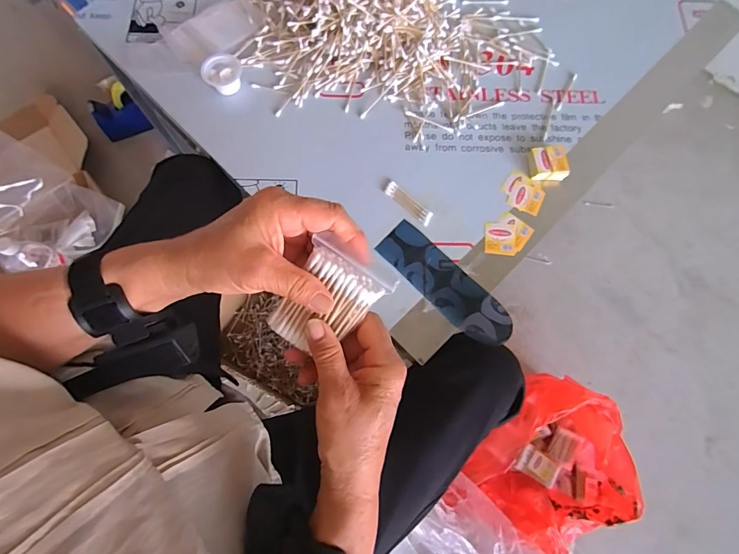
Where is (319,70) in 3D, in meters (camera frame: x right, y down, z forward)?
(-0.071, -0.296, 0.557)

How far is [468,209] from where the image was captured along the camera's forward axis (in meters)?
0.52

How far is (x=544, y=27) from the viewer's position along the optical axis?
602mm

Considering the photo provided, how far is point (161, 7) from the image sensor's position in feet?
1.95

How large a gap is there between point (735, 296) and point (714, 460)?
406mm

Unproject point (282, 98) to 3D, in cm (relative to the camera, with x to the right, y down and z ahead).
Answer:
(-12.5, -25.5, 55.7)

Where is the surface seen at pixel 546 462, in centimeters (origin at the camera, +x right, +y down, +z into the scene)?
(35.0, 36.7, 76.8)

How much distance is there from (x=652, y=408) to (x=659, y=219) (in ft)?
1.55

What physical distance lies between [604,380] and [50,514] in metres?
1.01

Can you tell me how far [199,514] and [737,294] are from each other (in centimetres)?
127.2

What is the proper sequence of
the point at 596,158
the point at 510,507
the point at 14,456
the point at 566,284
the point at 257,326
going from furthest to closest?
the point at 566,284 → the point at 257,326 → the point at 510,507 → the point at 596,158 → the point at 14,456

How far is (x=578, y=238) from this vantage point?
38.74 inches

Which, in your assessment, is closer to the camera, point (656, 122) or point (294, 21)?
point (294, 21)

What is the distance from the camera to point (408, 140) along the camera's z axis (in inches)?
21.46

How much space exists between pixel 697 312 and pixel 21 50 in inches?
83.51

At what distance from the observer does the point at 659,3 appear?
0.64 metres

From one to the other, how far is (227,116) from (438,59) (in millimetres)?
314

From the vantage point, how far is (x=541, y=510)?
728 mm

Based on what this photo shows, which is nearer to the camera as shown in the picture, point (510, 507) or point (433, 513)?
point (433, 513)

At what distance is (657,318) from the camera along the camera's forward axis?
956mm

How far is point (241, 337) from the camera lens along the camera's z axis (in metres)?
0.87

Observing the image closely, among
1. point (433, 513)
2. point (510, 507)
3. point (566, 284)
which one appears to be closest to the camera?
point (433, 513)
